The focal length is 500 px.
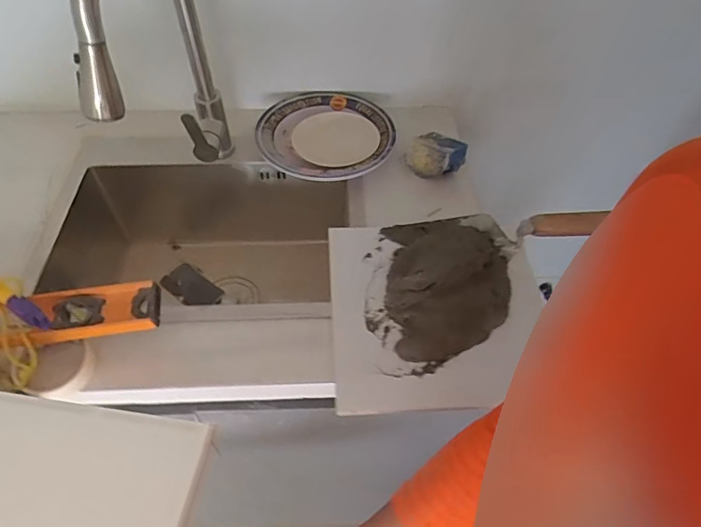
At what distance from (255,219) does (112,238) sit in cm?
29.4

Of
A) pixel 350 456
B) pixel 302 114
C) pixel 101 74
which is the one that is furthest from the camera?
pixel 302 114

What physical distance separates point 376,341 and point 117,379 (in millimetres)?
332

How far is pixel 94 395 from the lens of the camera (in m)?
0.62

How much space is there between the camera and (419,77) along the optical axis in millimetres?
1453

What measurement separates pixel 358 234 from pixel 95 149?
52.3 cm

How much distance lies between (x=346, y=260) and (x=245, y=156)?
0.32 m

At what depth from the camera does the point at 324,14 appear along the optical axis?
1141 millimetres

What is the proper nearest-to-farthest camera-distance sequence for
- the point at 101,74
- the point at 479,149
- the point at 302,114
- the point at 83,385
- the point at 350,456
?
the point at 101,74
the point at 83,385
the point at 350,456
the point at 302,114
the point at 479,149

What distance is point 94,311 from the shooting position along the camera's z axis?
2.059ft

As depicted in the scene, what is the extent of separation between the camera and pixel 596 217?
0.67 m

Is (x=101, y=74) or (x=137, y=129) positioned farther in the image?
(x=137, y=129)

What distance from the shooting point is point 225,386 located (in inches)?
25.06

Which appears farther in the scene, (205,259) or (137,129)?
(205,259)

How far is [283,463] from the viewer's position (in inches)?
35.01

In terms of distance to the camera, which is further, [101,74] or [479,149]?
[479,149]

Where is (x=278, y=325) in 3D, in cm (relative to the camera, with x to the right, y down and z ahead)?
(-9.8, 8.4, 68.1)

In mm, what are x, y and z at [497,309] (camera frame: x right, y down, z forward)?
(197, 61, 668)

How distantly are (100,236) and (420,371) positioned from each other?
0.72 metres

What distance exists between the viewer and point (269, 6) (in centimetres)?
114.2

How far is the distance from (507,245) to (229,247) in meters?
0.57

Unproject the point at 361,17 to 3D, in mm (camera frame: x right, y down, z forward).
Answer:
(25, -560, 1137)

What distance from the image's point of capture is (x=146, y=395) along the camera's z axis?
25.19 inches
